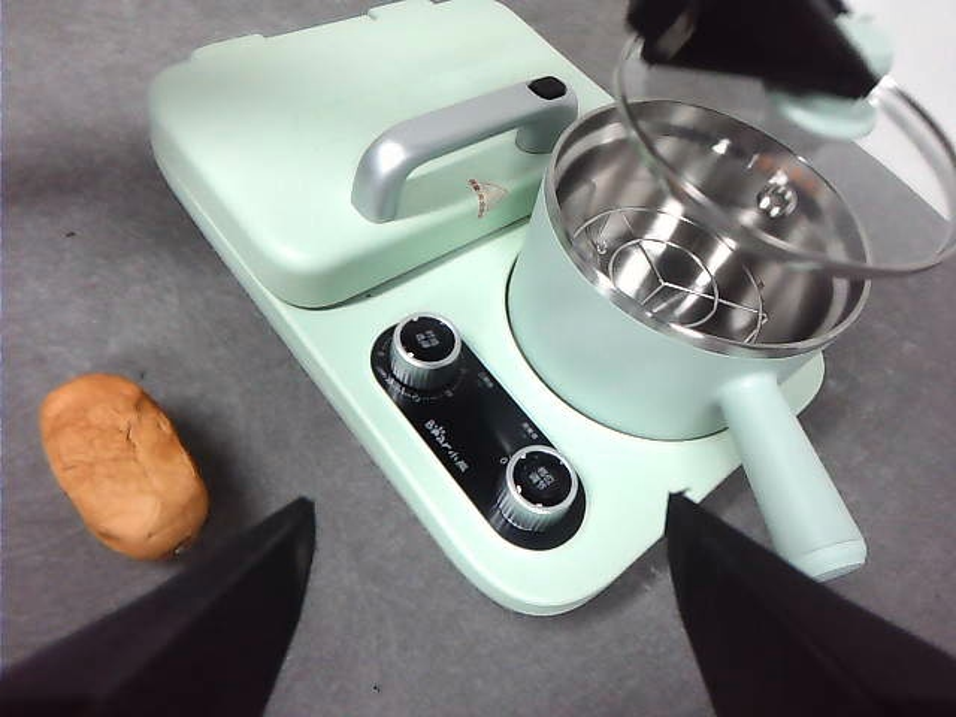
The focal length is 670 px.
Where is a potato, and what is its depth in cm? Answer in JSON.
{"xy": [121, 462], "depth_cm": 29.0}
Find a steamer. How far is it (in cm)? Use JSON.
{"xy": [626, 350], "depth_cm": 29.2}
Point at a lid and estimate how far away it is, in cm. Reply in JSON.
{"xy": [902, 188], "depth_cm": 62.1}
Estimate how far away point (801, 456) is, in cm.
27.3
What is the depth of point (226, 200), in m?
0.329
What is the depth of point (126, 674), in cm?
7.1
